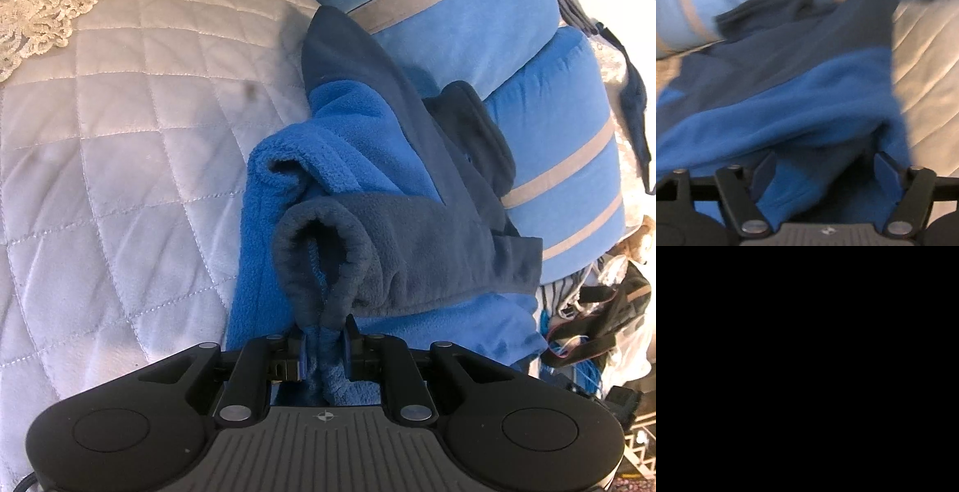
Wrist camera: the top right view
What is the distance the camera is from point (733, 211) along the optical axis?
0.07 meters

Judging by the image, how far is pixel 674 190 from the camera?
8.1cm

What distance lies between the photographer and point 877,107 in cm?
18.9

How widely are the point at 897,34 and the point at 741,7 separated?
0.28 meters

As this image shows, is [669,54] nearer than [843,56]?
No

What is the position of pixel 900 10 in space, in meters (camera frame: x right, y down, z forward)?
(0.137, -0.166, 0.324)

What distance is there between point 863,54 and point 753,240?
22.6cm

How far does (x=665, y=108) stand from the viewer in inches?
15.70

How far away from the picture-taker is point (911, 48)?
285 millimetres

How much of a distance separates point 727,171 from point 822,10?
34.2 cm

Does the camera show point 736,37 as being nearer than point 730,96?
No

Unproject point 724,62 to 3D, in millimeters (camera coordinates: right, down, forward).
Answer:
(-143, -100, 400)

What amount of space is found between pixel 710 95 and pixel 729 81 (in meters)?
0.04

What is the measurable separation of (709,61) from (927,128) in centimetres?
38.3

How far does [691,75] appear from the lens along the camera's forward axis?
1.402 feet

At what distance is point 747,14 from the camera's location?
0.41 m

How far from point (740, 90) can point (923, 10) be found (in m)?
0.28

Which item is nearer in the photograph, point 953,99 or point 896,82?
point 953,99

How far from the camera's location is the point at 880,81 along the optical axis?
0.738 feet

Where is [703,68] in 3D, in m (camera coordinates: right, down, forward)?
(-0.193, -0.095, 0.420)

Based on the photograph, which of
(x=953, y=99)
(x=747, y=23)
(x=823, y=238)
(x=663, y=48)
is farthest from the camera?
(x=663, y=48)

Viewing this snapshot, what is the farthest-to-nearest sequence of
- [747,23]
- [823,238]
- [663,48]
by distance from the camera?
[663,48] > [747,23] > [823,238]

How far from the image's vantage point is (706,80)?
0.39m
